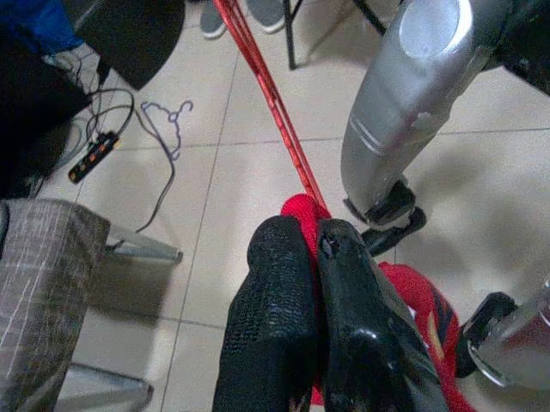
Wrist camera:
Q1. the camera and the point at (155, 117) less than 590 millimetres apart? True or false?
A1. false

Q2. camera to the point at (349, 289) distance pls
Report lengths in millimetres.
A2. 61 millimetres

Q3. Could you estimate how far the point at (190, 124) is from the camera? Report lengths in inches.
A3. 47.1 inches

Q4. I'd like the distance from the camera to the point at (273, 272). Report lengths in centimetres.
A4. 6.5 centimetres

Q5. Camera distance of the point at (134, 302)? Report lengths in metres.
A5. 1.010 metres

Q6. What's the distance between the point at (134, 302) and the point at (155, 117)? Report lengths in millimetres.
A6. 654 millimetres

